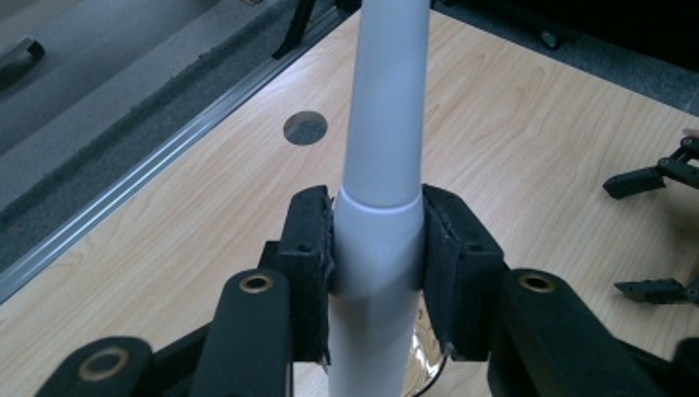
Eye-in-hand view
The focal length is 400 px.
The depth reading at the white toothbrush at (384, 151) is 83 mm.
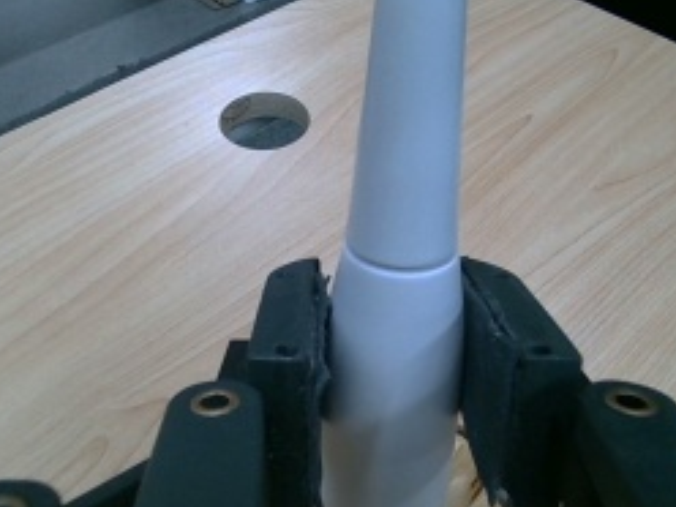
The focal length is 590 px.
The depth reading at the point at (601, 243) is 277 mm.
